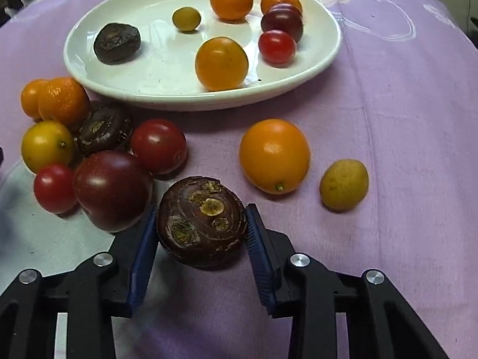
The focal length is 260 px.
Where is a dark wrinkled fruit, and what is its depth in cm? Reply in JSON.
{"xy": [117, 43], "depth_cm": 20.1}
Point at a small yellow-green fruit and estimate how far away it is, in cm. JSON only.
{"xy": [186, 19], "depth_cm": 23.2}
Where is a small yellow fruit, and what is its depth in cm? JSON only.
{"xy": [343, 184], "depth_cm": 11.3}
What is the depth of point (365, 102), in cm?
16.9
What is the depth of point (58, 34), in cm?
30.2
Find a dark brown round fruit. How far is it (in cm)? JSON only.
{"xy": [201, 223], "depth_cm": 10.3}
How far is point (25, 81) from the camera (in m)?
0.241
